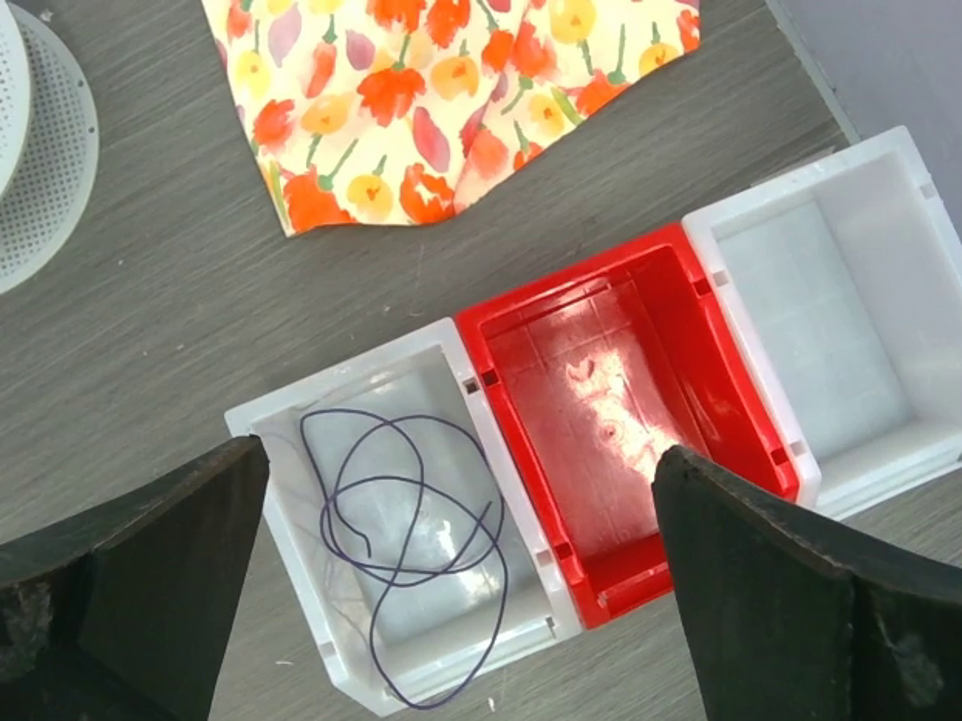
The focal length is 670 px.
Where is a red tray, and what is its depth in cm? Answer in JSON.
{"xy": [602, 348], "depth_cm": 39.8}
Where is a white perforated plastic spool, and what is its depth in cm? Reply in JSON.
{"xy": [16, 243], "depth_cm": 40.3}
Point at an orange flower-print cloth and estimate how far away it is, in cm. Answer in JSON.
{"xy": [407, 96], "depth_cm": 37.4}
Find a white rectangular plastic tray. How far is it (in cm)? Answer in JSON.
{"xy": [862, 321], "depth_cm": 39.8}
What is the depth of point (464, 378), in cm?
32.2
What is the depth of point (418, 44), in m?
0.388
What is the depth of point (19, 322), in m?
0.404
